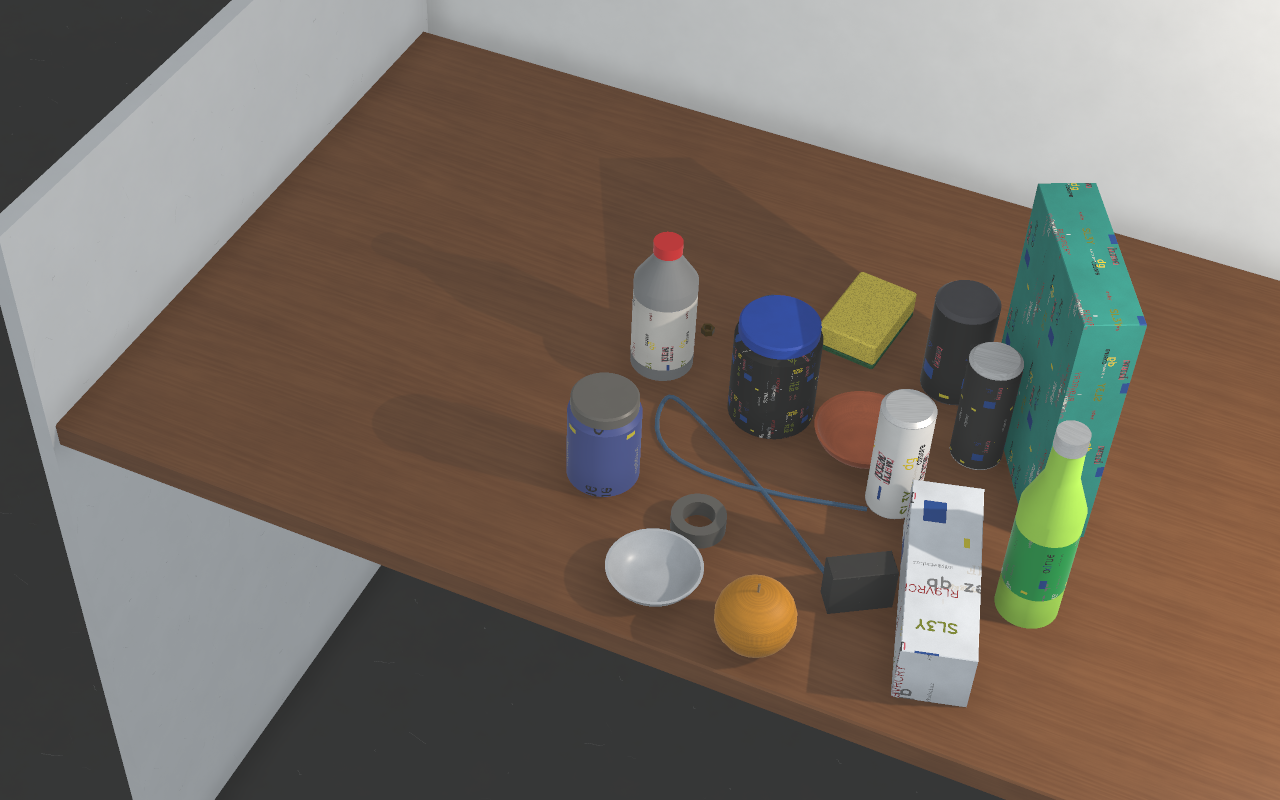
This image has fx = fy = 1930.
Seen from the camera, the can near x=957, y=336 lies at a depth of 1.93 metres.
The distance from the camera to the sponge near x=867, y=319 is 2.04 metres.
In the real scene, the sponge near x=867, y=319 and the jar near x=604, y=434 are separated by 0.37 metres, point to point.
